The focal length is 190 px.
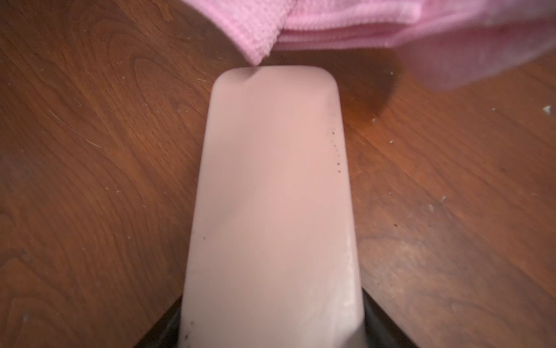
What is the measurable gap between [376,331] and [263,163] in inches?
2.87

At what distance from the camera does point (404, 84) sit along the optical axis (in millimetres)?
141

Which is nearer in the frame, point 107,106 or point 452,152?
point 452,152

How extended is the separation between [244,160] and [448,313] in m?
0.13

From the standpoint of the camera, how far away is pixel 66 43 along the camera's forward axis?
0.17 m

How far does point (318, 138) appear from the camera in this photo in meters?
0.10

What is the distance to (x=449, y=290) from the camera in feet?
0.34

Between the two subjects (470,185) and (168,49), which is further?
(168,49)

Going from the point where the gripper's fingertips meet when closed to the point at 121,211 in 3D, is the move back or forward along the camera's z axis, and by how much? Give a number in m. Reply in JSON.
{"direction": "forward", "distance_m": 0.028}

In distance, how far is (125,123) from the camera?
0.466 ft

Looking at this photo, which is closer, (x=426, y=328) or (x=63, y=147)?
(x=426, y=328)

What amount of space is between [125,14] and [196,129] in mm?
137

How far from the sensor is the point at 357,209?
0.384 ft

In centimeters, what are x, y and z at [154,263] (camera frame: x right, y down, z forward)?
(-7.0, 4.8, 11.4)

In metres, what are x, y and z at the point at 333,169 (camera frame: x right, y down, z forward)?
(0.027, -0.003, 0.091)

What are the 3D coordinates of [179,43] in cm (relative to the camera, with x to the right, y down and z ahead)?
(-8.0, -10.2, 16.2)

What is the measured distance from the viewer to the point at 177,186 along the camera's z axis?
12.6 cm

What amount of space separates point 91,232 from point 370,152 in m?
0.18

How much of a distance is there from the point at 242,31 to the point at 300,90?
1.53 inches

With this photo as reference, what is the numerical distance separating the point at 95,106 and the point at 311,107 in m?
0.16

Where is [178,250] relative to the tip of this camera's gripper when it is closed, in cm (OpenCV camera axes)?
(-5.7, -0.9, 1.9)

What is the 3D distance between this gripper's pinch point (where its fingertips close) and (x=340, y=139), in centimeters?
7.4

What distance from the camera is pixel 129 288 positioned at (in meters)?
0.11

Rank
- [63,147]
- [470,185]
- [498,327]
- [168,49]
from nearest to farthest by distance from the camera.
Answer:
[498,327] → [470,185] → [63,147] → [168,49]

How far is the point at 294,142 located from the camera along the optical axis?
9.6 centimetres

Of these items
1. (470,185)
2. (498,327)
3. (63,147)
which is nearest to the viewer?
(498,327)

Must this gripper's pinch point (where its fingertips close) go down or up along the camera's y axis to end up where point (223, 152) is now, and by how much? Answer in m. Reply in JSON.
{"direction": "up", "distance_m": 0.061}
